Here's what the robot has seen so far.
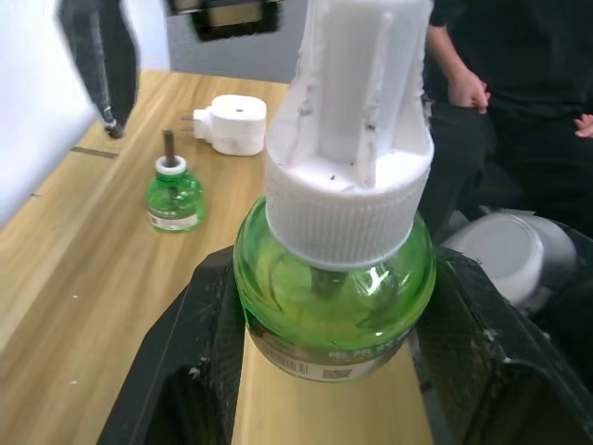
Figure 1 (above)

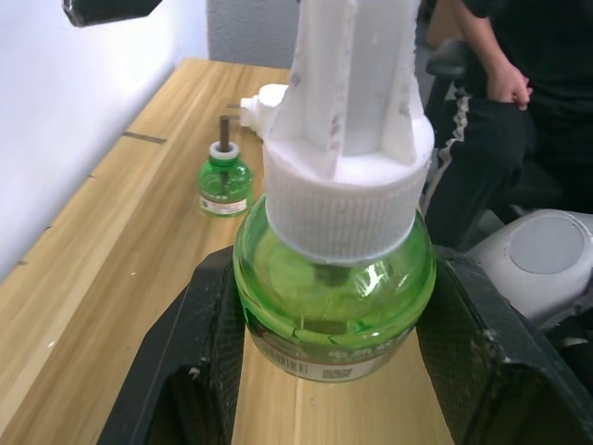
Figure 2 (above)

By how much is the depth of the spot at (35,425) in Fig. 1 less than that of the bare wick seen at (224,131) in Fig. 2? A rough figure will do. 9cm
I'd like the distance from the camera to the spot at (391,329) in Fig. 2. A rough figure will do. Approx. 7cm
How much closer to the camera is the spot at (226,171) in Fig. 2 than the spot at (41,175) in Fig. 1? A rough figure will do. 5cm
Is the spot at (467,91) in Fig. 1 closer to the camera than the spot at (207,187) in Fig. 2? No
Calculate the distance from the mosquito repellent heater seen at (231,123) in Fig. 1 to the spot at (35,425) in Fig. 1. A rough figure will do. Approx. 26cm
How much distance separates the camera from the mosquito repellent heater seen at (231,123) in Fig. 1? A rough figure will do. Approx. 34cm
